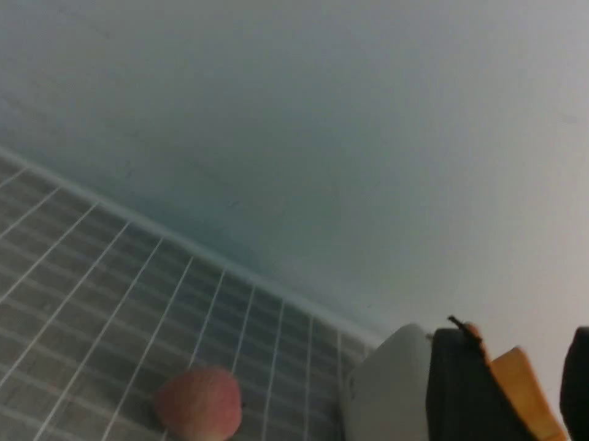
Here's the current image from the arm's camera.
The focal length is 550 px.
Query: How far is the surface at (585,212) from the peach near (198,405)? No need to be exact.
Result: 502 millimeters
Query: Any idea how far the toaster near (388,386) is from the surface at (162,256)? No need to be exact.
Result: 346 millimeters
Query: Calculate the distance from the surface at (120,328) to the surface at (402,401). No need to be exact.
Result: 308 millimeters
